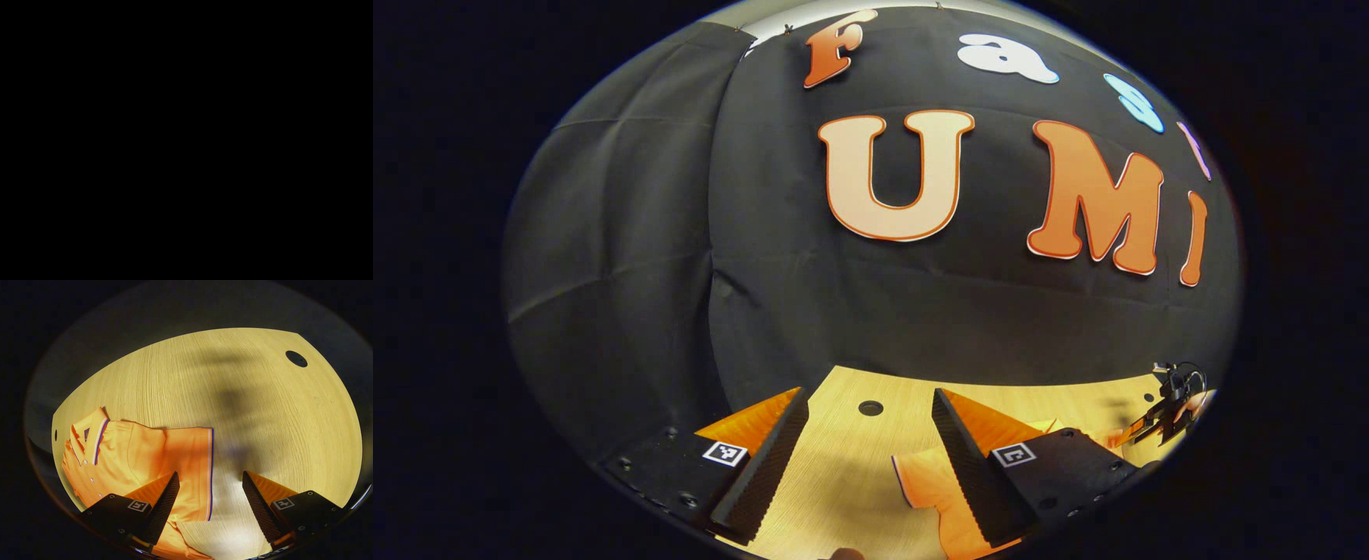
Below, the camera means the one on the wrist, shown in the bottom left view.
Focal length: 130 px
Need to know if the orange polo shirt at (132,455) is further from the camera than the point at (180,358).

no

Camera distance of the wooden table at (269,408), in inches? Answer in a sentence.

The camera is separated from the wooden table at (269,408) by 5.7 in.

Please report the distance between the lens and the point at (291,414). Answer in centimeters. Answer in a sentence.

The z-distance from the camera to the point at (291,414) is 13.3 cm.

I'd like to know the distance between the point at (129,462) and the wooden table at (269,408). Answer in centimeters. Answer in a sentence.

distance from the point at (129,462) to the wooden table at (269,408) is roughly 22.7 cm

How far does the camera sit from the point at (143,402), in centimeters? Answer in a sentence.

The point at (143,402) appears at a camera distance of 19.3 cm.

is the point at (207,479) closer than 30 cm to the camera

yes

